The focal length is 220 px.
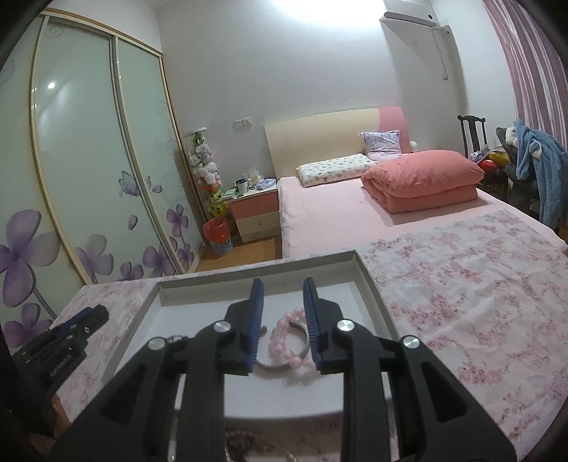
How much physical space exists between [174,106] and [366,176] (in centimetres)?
200.3

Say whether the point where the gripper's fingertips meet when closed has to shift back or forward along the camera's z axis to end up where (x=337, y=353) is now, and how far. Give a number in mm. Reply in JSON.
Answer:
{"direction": "back", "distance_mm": 61}

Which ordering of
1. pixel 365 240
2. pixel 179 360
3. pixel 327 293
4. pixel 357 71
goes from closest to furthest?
pixel 179 360
pixel 327 293
pixel 365 240
pixel 357 71

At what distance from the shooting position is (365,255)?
0.330 metres

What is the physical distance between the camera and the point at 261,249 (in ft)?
6.361

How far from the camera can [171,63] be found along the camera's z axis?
5.216ft

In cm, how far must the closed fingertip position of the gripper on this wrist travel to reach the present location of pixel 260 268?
18.2

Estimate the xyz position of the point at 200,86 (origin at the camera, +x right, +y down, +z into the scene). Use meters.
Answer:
(-0.845, -1.485, 1.754)

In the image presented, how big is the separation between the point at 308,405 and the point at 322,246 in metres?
0.837

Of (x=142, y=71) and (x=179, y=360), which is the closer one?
(x=179, y=360)

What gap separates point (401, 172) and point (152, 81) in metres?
2.212

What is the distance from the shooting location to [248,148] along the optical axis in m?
2.063

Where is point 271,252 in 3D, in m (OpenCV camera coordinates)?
(-0.103, 0.173, 1.872)

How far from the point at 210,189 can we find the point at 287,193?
2.713 feet

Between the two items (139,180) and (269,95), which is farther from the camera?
(269,95)

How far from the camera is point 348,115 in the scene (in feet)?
6.130

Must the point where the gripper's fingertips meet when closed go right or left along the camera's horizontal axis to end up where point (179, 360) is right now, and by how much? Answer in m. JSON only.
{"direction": "left", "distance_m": 0.039}

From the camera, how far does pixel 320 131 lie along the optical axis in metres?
1.939

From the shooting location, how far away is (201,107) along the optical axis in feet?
6.070

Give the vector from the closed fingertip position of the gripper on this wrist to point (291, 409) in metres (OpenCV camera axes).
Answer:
(0.006, 0.121, 0.017)

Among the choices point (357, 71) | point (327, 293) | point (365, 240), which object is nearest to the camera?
point (327, 293)

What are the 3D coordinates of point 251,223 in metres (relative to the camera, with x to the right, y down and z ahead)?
(-0.298, -0.080, 2.035)

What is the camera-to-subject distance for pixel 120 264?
101.3cm

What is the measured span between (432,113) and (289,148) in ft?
5.938

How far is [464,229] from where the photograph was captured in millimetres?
307

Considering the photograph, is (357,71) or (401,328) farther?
(357,71)

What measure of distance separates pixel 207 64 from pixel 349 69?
1.458 meters
